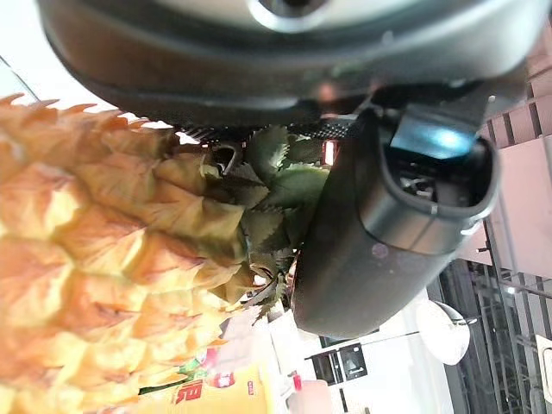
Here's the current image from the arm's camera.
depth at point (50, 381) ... 64mm.
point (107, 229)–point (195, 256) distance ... 22mm.
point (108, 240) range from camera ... 65mm.
